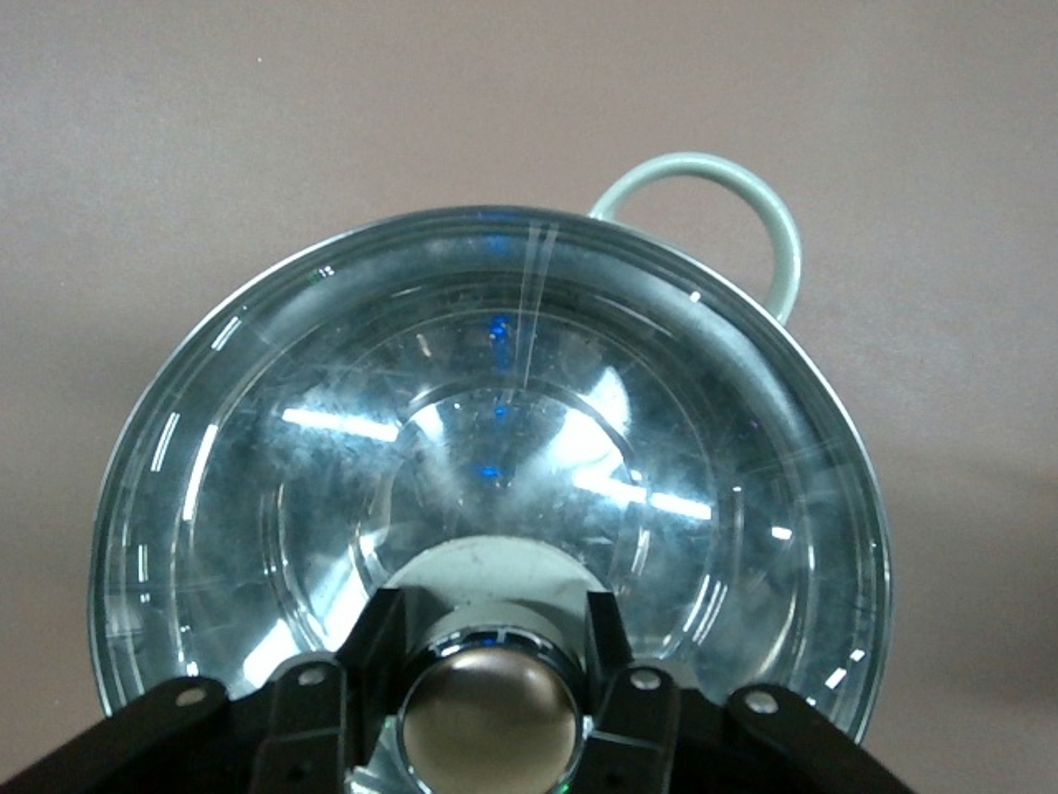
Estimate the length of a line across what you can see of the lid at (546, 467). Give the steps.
Actual span ≈ 21.7 cm
Endpoints: (114, 452), (872, 479)
Span in pixels = √((872 - 114)² + (479 - 452)²) = 758 px
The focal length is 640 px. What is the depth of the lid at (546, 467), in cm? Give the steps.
Distance from the camera = focal length × actual span / span in pixels = 640 × 21.7 / 758 = 18.3 cm
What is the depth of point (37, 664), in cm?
32.4
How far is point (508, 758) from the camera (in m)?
0.130
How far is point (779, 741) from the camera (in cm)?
9.8
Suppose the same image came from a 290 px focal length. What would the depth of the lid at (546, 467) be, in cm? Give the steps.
Distance from the camera = focal length × actual span / span in pixels = 290 × 21.7 / 758 = 8.3 cm
